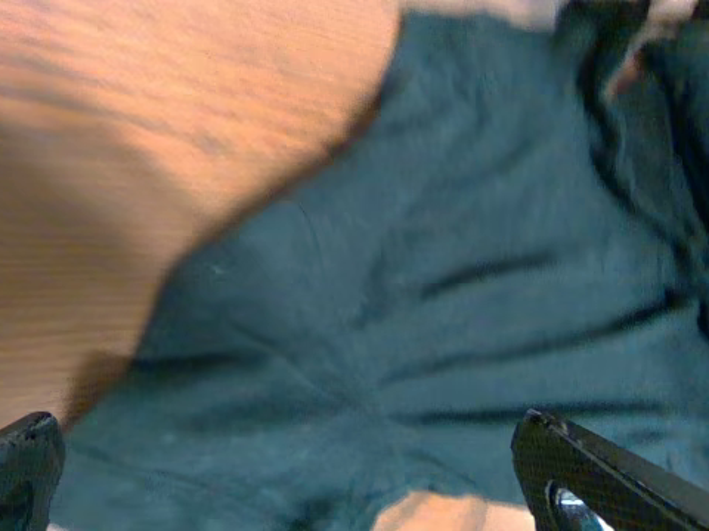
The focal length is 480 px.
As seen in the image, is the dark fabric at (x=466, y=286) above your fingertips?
Yes.
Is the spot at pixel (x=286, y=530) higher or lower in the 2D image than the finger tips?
In the 2D image, the spot at pixel (x=286, y=530) appears lower than the finger tips.
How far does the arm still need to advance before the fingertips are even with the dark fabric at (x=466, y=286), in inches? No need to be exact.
Around 8 inches forward.
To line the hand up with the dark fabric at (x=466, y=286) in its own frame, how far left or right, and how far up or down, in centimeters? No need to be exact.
It's 11 centimeters right and 8 centimeters down in the gripper's frame.
